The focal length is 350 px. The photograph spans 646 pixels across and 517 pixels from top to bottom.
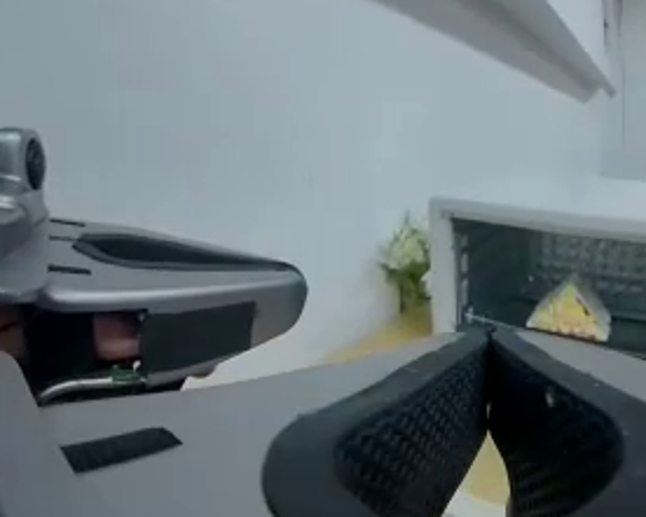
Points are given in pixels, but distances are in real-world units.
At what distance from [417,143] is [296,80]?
300 mm

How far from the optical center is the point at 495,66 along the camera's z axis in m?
0.810

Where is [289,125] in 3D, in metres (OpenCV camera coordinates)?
(-0.054, -0.176, 0.483)

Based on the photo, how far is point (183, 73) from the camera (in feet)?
1.256

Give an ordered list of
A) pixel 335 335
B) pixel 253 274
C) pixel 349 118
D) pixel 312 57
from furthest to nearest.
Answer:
pixel 335 335, pixel 349 118, pixel 312 57, pixel 253 274

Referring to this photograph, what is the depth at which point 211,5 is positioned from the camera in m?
0.371

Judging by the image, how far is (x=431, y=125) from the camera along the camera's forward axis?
679 mm

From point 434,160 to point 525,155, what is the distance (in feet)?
1.962

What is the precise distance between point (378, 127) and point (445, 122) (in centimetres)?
22.5

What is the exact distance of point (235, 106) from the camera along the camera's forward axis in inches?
16.94

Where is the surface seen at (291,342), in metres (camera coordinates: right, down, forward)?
(-0.049, 0.124, 0.572)

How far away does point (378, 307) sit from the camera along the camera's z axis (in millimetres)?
686

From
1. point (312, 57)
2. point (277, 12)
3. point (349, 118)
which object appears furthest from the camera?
point (349, 118)

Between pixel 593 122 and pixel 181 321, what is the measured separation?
2.717 m

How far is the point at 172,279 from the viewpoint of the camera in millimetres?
115

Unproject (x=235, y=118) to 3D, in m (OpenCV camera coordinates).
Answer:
(-0.115, -0.163, 0.436)

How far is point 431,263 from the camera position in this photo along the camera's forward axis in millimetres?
471

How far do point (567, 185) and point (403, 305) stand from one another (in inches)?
15.96

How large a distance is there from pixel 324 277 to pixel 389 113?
11.92 inches

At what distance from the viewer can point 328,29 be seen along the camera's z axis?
0.472 meters

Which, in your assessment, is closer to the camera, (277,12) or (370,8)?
(277,12)

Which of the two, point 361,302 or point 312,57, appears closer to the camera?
point 312,57

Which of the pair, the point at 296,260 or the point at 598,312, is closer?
the point at 598,312
